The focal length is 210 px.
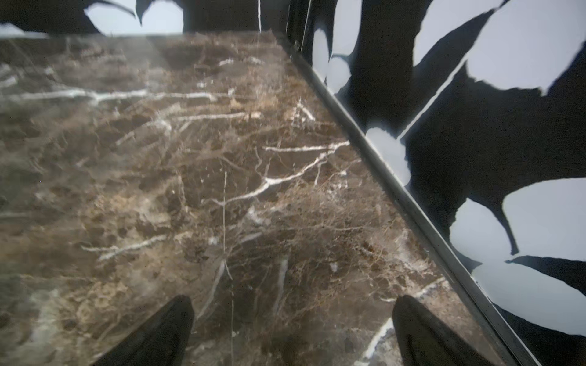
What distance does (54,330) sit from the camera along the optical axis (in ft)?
0.450

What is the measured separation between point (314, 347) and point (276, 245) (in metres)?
0.079

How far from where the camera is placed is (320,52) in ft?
1.375

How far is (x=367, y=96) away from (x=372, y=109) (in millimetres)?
22

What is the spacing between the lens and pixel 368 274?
0.629ft

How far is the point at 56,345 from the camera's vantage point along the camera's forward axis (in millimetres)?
134

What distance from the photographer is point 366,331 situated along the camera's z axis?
0.548ft

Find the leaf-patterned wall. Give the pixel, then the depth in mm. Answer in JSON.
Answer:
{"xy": [475, 126], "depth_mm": 225}

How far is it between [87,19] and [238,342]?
0.480m

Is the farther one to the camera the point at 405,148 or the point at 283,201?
the point at 405,148

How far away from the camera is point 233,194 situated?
0.211 meters

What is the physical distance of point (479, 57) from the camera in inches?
8.21

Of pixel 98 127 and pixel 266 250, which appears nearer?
pixel 266 250

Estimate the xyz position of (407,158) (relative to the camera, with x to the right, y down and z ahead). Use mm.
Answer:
(174, -41, 303)

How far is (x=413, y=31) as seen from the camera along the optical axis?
25.8 cm

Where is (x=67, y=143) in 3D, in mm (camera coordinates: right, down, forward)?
(-230, -43, 211)

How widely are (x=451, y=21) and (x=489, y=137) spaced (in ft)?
0.405

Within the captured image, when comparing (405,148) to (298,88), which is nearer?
(405,148)
